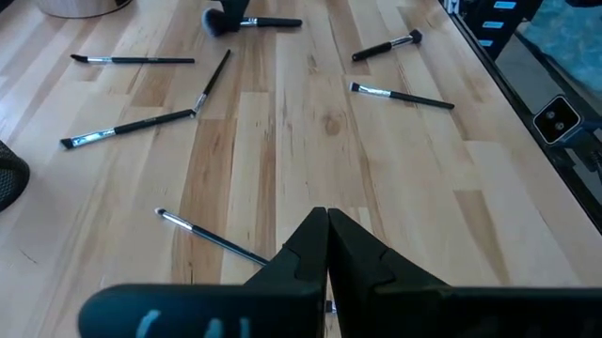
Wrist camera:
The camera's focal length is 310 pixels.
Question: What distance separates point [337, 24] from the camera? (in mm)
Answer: 500 millimetres

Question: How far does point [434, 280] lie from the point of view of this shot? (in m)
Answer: 0.061 metres

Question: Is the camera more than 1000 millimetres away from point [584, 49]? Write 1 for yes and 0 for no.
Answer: 1

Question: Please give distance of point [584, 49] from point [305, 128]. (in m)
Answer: 3.108 metres

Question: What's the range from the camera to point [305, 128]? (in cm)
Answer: 35.0 centimetres

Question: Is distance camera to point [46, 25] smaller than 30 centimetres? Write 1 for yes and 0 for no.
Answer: 0

